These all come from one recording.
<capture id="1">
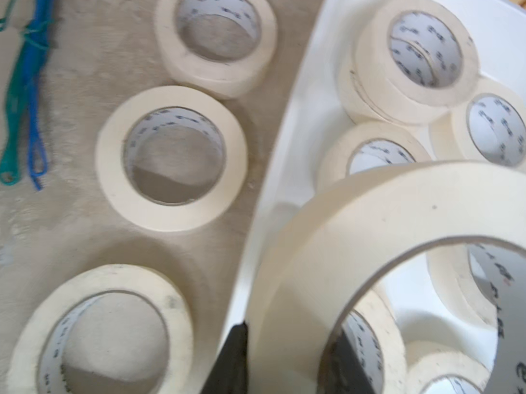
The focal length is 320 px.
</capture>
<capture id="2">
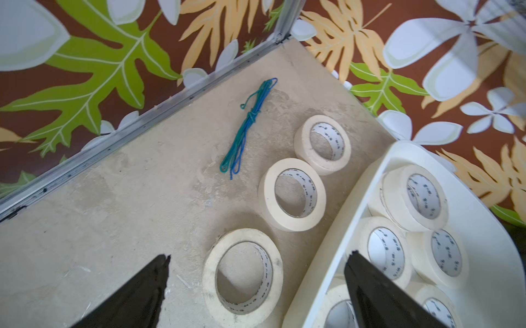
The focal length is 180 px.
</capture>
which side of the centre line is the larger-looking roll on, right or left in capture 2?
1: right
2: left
1
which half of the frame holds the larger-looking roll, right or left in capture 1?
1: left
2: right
2
